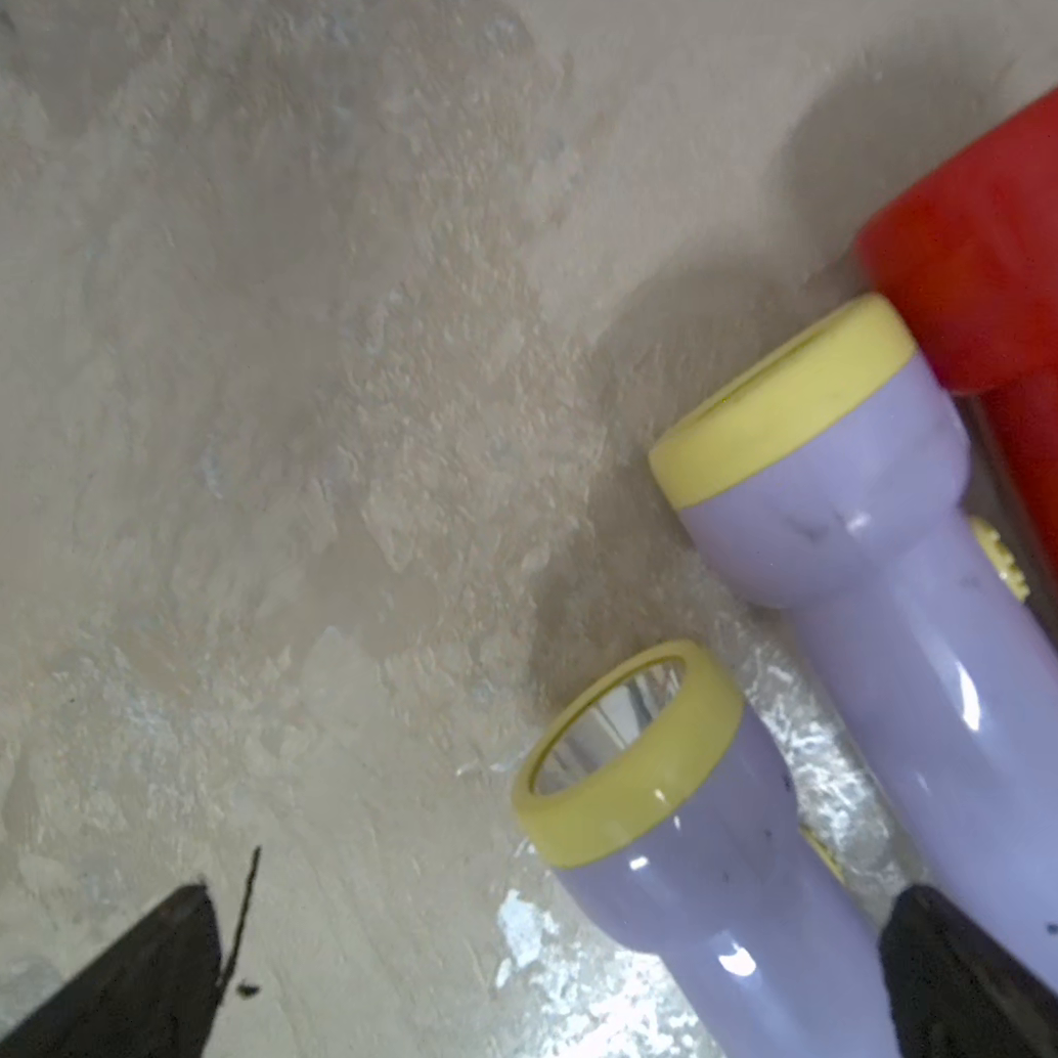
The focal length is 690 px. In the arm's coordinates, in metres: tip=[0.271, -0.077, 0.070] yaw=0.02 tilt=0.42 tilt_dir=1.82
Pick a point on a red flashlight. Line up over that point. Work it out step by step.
Red flashlight: pixel (1041, 258)
Spot straight below the gripper: (571, 863)
Error right in the picture ≈ 0.068 m
Error up in the picture ≈ 0.090 m
Picture right, in the arm's axes = (cos(yaw), sin(yaw)) = (cos(0.02), sin(0.02)) = (1.000, 0.020)
Picture up, in the arm's axes = (-sin(yaw), cos(yaw)) = (-0.020, 1.000)
Move = error right × picture right + error up × picture up = 0.068 × (1.000, 0.020) + 0.090 × (-0.020, 1.000) = (0.066, 0.091) m
Goal = tip + move = (0.271, -0.077) + (0.066, 0.091) = (0.337, 0.014) m
Length of the move = √(0.066² + 0.091²) = 0.112 m
Lined up before the move (within 0.02 m)? 0.112 ≥ 0.02, so no
